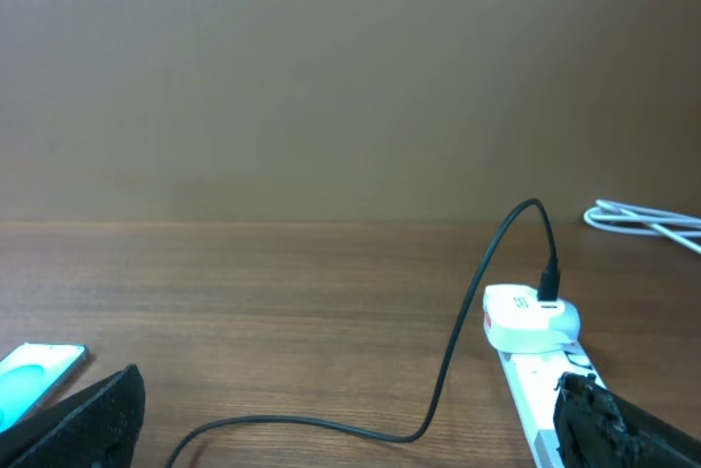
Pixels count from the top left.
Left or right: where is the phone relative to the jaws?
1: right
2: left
2: left
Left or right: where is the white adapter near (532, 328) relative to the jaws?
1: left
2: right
2: right
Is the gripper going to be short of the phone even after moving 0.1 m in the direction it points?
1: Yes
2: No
1: Yes
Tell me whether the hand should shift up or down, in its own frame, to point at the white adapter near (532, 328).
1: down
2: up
1: down
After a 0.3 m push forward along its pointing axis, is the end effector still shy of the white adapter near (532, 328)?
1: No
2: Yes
1: No
